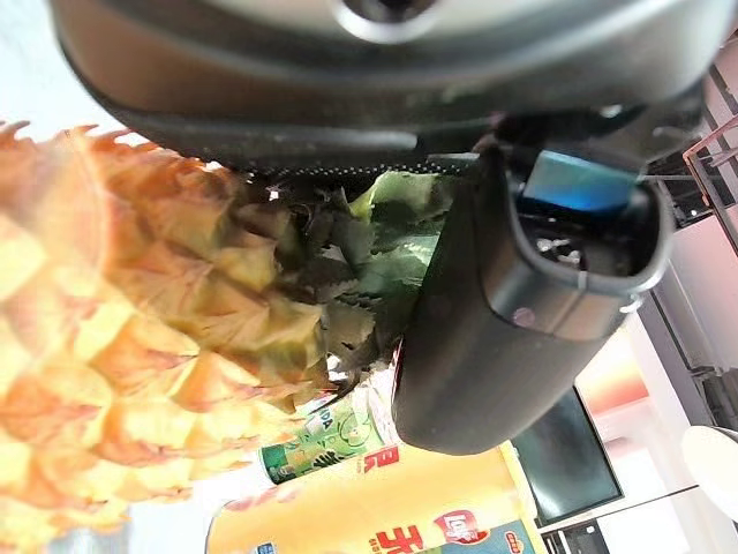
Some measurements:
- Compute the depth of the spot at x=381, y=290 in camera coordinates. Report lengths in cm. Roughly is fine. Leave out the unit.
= 9
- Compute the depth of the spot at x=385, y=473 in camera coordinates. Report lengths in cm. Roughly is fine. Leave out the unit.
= 22
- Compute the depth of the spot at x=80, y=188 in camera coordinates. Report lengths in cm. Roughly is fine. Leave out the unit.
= 7
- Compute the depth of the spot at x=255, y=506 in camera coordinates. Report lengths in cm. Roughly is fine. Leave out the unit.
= 23
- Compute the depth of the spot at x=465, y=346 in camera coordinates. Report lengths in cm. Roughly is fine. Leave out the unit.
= 6
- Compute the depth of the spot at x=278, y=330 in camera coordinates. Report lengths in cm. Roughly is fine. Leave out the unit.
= 8
